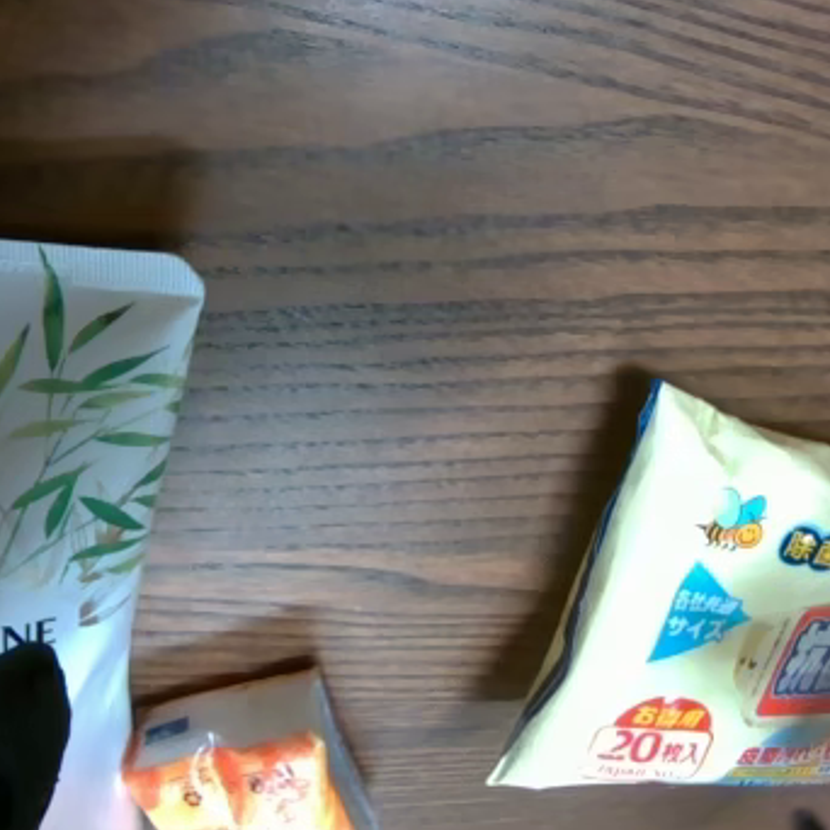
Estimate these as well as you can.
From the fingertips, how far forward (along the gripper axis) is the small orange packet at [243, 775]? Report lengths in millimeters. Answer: 67 mm
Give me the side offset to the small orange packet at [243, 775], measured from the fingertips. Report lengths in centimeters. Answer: left: 5.5 cm
